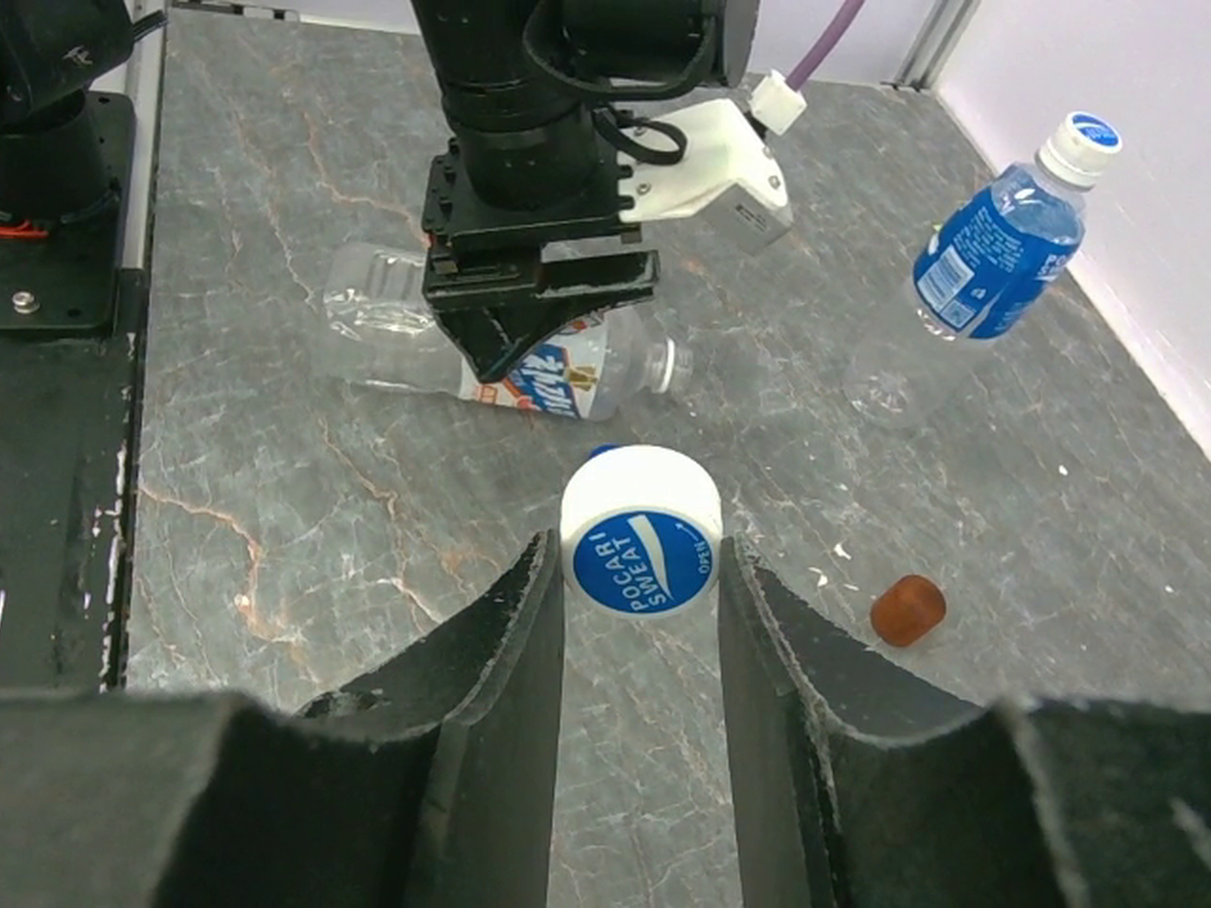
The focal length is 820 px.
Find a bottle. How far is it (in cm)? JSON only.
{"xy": [994, 256], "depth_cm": 41.5}
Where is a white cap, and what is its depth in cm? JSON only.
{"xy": [1077, 152], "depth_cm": 38.1}
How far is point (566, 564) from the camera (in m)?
0.139
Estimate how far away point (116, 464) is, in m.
0.376
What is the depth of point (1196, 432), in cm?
63.1
